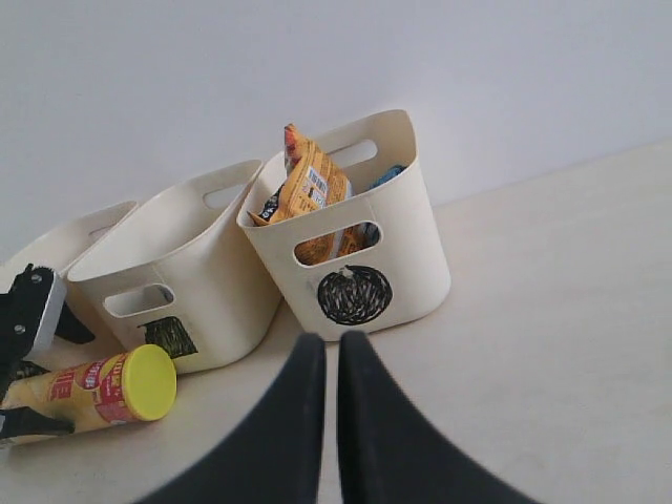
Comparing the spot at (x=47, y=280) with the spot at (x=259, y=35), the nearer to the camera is the spot at (x=47, y=280).
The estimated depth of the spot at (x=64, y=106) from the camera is 67.9 centimeters.
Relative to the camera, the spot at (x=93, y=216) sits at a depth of 75.2 centimeters.
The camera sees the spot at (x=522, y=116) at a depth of 60.8 centimeters.
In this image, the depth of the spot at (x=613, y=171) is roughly 58.4 centimeters.
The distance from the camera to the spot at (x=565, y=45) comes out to 56.6 centimeters.
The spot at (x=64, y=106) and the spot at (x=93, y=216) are 15.9 centimeters apart.
